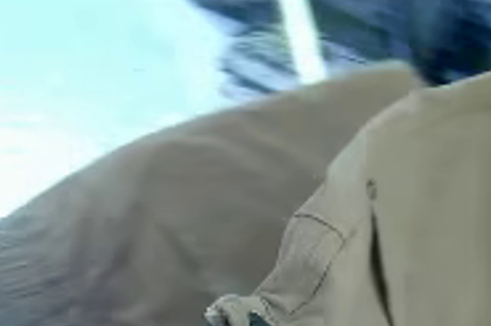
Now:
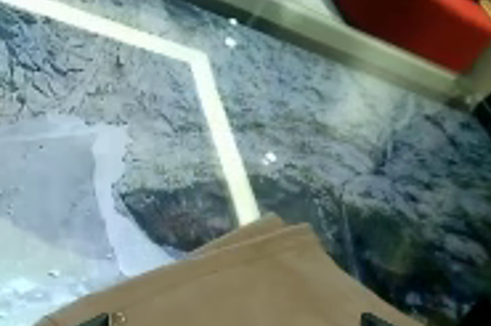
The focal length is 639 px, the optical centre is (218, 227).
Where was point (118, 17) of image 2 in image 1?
out of view
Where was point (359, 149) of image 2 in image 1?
out of view
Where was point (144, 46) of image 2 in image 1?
out of view
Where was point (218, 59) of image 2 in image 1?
out of view
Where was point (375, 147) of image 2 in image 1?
out of view
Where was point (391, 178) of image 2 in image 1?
out of view
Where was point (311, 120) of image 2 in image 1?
out of view
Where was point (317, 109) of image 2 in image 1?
out of view
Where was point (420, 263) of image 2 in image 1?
out of view
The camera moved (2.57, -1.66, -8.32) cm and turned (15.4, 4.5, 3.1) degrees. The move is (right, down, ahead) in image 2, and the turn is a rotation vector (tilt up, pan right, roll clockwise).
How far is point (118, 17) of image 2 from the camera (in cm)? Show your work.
Match in image 1: out of view, so can't triangulate
Estimated depth ≈ 74.3 cm
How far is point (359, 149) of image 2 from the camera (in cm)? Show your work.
Match in image 1: out of view, so can't triangulate
Estimated depth ≈ 82.6 cm
